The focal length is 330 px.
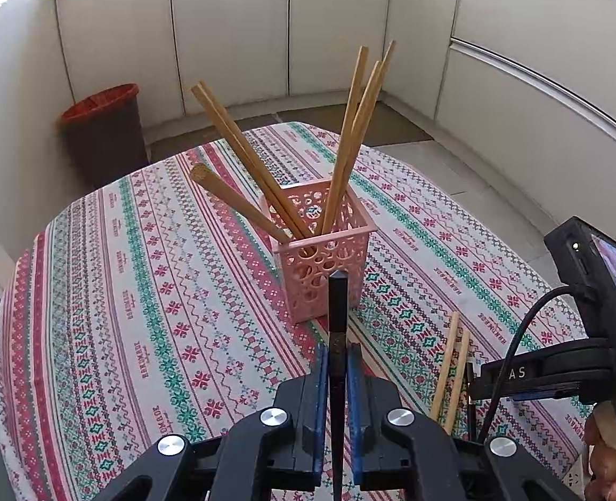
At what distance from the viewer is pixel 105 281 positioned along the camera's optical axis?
0.34 meters

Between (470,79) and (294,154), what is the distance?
69.1 centimetres

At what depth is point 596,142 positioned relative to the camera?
48.9 centimetres

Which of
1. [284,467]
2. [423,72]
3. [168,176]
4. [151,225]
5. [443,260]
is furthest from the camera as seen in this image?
[423,72]

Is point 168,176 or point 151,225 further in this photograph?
point 168,176

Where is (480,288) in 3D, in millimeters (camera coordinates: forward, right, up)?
(318, 186, -40)

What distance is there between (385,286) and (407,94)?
1.07 metres

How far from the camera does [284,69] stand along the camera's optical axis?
110.9 cm

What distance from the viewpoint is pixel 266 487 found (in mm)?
60

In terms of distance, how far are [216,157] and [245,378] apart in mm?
355

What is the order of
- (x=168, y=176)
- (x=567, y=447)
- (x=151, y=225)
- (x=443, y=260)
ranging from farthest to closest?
(x=168, y=176), (x=151, y=225), (x=443, y=260), (x=567, y=447)

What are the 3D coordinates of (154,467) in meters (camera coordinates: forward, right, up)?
(0.057, -0.037, -0.048)

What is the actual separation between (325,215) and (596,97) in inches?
27.76

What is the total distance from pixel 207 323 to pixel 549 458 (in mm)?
343

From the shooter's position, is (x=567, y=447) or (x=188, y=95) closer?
(x=567, y=447)

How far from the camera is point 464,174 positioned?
0.96 meters

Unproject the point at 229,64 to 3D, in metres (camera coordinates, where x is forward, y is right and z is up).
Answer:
(1.022, -0.292, 0.665)

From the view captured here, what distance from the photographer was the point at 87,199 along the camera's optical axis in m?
0.45

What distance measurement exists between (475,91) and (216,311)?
93.6cm

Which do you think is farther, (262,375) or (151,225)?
(151,225)

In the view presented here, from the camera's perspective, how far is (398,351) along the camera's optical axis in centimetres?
27.3

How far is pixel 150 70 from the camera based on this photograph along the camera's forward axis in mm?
916

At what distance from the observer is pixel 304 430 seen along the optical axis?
7.6cm
